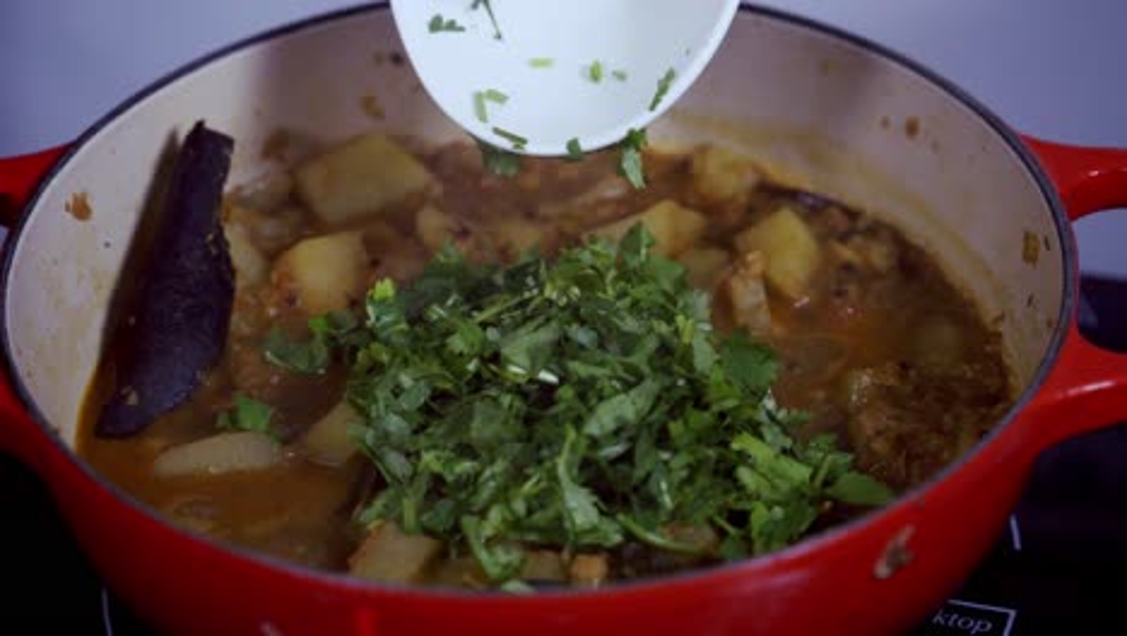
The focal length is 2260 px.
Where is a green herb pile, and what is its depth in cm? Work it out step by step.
Pixel: (576, 410)
Edges: (273, 348), (889, 492)
Apparent size = sqrt((889 - 273)**2 + (492 - 348)**2) = 633 px
Real size ~ 13.9 cm
Depth = focal length * real size / apparent size = 2260 * 13.9 / 633 = 49.6 cm
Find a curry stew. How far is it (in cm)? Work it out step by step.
Pixel: (441, 201)
Edges: (95, 389), (976, 309)
Apparent size = sqrt((976 - 95)**2 + (389 - 309)**2) = 885 px
Real size ~ 22.5 cm
Depth = focal length * real size / apparent size = 2260 * 22.5 / 885 = 57.5 cm
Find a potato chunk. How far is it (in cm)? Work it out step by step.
Pixel: (360, 179)
Edges: (299, 191), (425, 167)
Apparent size = sqrt((425 - 299)**2 + (191 - 167)**2) = 128 px
Real size ~ 3.5 cm
Depth = focal length * real size / apparent size = 2260 * 3.5 / 128 = 61.8 cm
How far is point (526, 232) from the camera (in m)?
0.605
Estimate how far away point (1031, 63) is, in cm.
63.3
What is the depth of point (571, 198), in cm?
61.7
